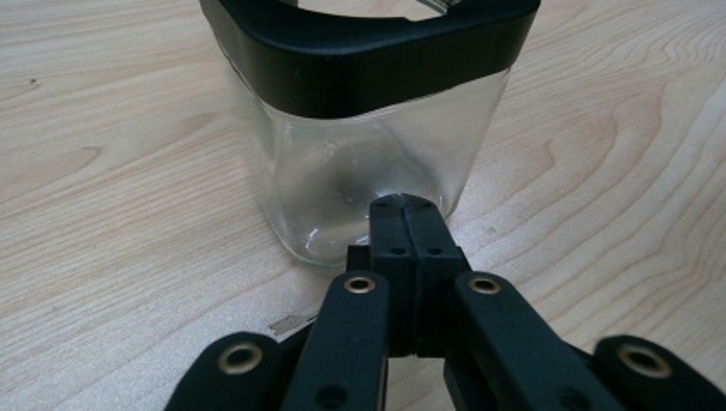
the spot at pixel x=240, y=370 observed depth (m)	0.06
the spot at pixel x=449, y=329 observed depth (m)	0.08
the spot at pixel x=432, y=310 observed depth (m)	0.08
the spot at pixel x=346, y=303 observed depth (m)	0.07
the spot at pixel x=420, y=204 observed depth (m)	0.12
